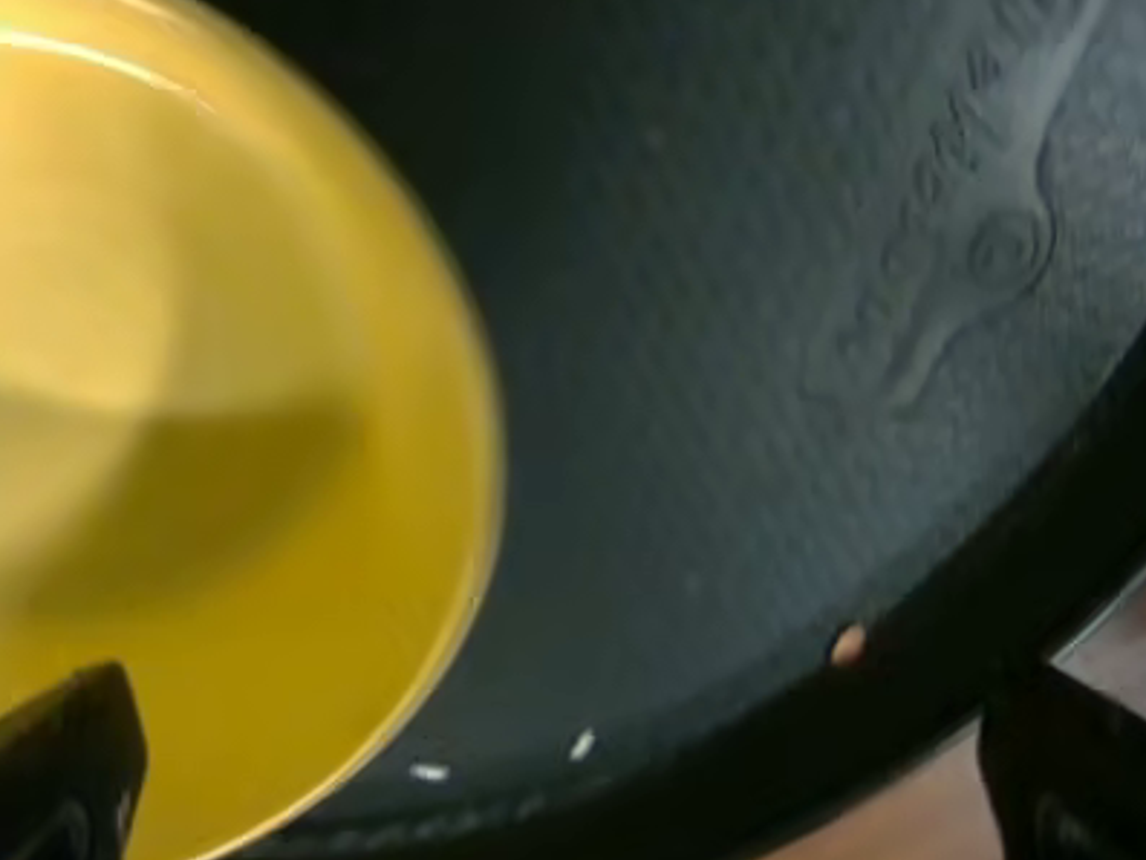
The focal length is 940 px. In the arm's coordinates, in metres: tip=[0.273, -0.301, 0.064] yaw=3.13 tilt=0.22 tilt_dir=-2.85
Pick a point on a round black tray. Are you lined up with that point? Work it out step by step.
Round black tray: pixel (945, 203)
Where the gripper would land: (476, 422)
Offset right in the picture ≈ 0.082 m
Offset up in the picture ≈ 0.036 m
Picture right, in the arm's axes = (cos(yaw), sin(yaw)) = (cos(3.13), sin(3.13)) = (-1.000, 0.012)
Picture up, in the arm's axes = (-sin(yaw), cos(yaw)) = (-0.012, -1.000)
Move = offset right × picture right + offset up × picture up = 0.082 × (-1.000, 0.012) + 0.036 × (-0.012, -1.000) = (-0.082, -0.035) m
New position = tip + move = (0.273, -0.301) + (-0.082, -0.035) = (0.191, -0.336) m
Distance to move = √((-0.082)² + (-0.035)²) = 0.089 m
Lined up (within 0.02 m)? 0.089 ≥ 0.02, so no
